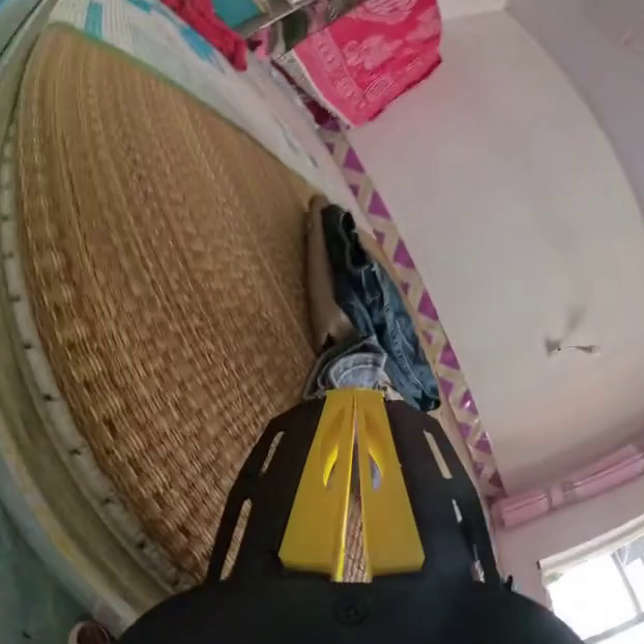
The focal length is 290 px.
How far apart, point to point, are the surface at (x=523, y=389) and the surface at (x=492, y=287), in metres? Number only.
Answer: 0.99
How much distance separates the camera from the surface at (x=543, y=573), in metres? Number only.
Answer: 1.40
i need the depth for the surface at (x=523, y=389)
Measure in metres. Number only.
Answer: 2.20
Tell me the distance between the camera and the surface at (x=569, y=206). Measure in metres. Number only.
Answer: 1.79
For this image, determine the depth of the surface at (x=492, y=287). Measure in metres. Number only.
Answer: 2.16
